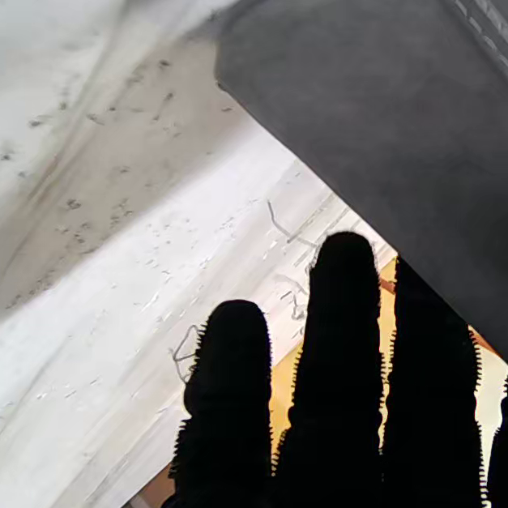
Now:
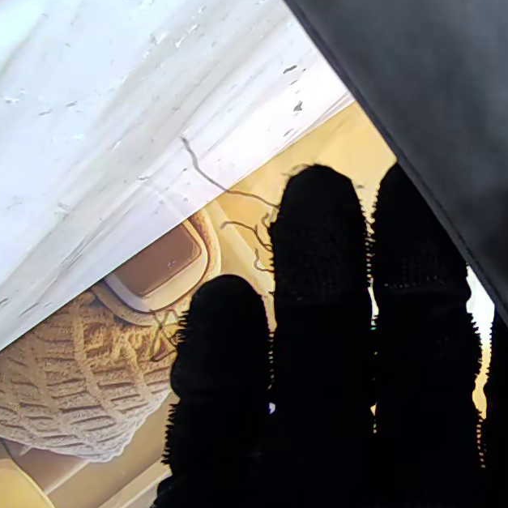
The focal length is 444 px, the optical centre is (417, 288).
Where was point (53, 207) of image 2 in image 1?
[78, 458]
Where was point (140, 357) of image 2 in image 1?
out of view
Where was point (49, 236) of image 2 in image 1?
[74, 481]
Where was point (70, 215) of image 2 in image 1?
[95, 459]
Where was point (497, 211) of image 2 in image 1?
moved
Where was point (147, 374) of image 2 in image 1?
out of view
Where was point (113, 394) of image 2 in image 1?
out of view
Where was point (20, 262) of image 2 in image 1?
out of view
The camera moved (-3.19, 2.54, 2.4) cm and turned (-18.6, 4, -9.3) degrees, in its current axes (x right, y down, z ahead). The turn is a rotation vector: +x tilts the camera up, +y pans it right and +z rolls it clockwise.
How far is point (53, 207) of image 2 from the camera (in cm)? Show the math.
Match in image 1: (78, 458)
Lens distortion: too large to triangulate
Estimated depth ≈ 25.1 cm
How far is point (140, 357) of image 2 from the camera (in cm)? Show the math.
Match in image 1: out of view, so can't triangulate
Estimated depth ≈ 46.1 cm
